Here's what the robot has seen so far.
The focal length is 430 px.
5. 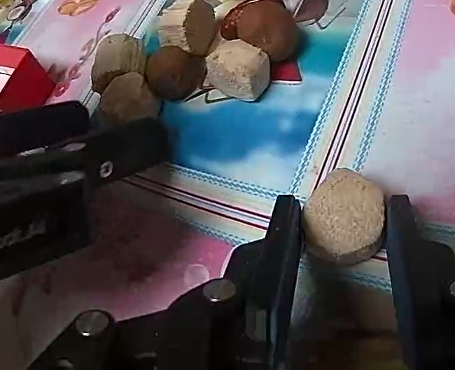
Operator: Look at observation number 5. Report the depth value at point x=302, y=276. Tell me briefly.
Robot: That's 5.2 in.
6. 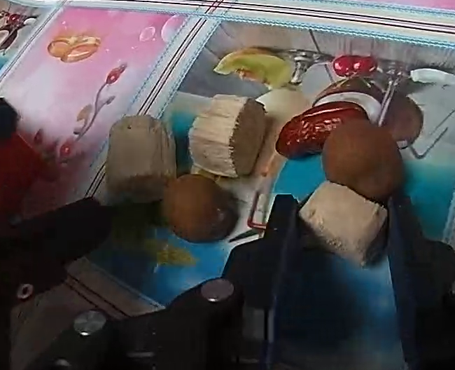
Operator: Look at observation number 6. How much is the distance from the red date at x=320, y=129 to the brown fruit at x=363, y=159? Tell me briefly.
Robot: About 0.9 in.
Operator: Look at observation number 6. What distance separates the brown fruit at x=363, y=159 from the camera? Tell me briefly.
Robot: Approximately 4.6 in.
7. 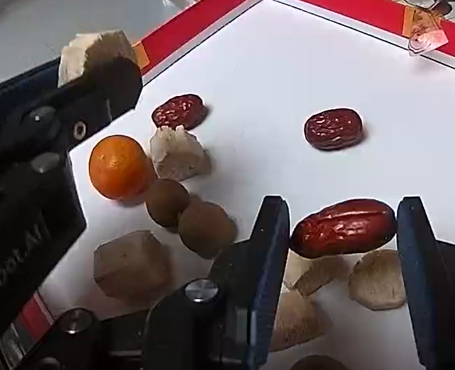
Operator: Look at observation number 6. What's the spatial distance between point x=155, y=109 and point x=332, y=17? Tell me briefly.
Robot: That's roughly 3.5 in.
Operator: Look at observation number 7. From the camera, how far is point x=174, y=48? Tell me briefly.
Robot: 11.3 in, roughly.
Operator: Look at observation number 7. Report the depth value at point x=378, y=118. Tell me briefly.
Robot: I'd estimate 8.5 in.
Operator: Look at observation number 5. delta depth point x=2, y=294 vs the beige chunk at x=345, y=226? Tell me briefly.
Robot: Around 2.9 in, I think.
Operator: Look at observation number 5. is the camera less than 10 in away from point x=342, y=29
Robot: Yes
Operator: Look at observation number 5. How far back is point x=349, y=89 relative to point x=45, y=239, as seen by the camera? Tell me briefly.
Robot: Point x=349, y=89 is 2.0 in farther back.
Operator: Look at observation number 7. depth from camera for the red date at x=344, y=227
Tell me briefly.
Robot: Somewhere near 4.6 in.
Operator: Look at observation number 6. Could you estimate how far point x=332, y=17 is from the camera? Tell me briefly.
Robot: Somewhere near 7.0 in.
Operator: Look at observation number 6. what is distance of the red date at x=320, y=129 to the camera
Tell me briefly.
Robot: Somewhere near 5.3 in.
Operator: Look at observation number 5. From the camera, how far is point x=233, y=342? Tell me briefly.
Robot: 3.1 in or so.
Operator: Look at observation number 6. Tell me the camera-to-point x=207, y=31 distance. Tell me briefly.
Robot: Around 8.0 in.
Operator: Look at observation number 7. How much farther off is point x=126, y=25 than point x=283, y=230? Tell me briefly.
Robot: Roughly 74.3 in.
